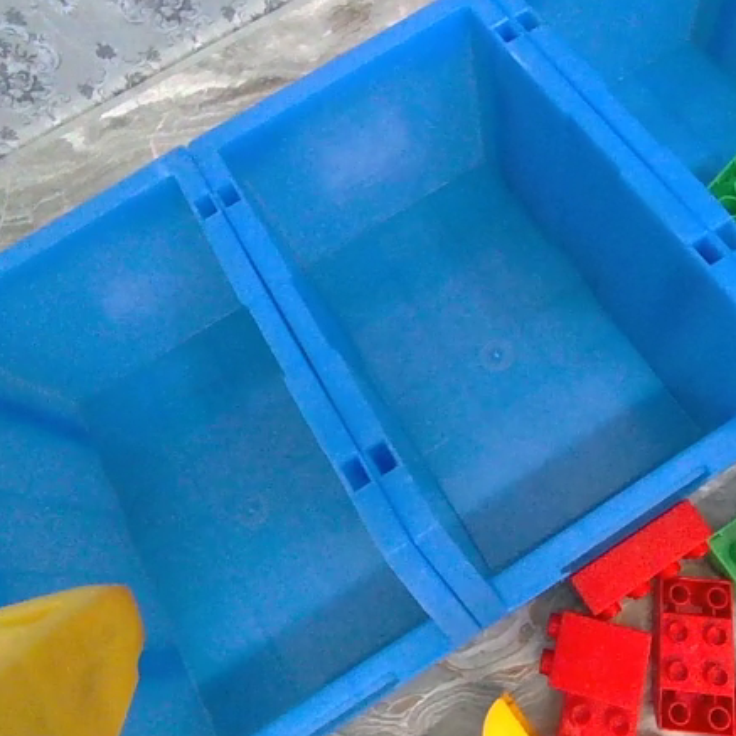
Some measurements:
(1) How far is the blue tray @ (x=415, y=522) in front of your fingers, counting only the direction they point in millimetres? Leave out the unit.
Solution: 112
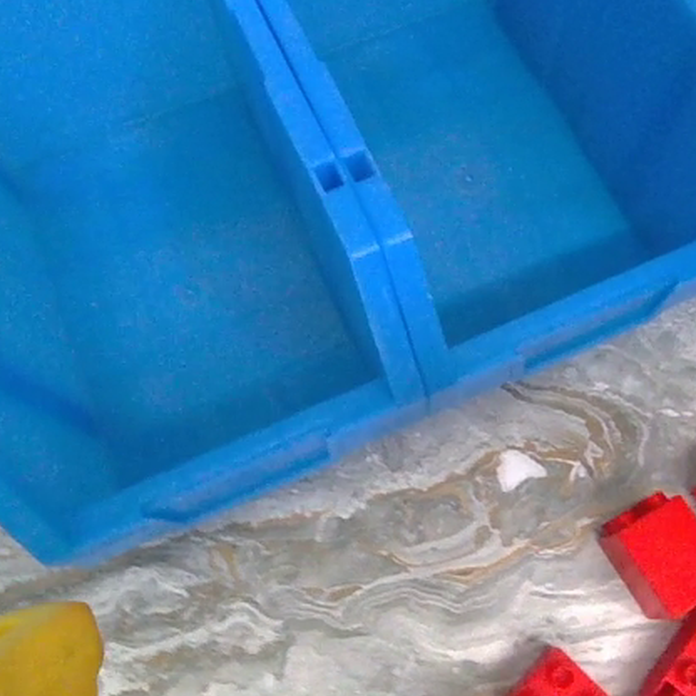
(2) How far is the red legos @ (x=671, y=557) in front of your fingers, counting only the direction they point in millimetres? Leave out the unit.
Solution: 135
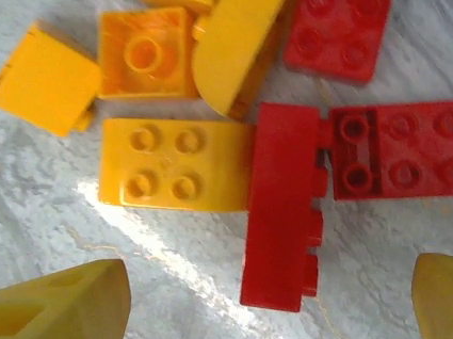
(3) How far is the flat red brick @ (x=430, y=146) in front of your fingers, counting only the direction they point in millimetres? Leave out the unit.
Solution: 51
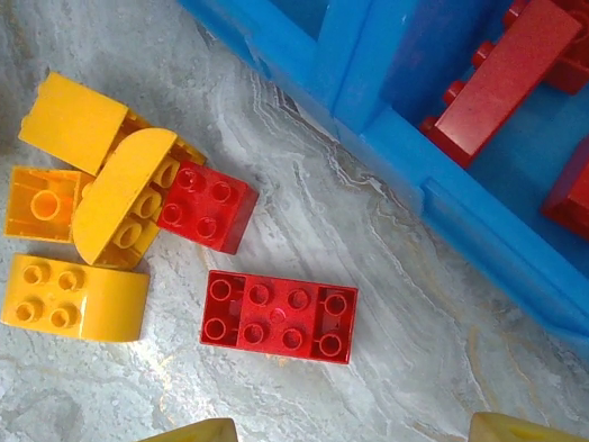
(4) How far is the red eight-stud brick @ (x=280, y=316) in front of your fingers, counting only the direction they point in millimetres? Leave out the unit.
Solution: 87
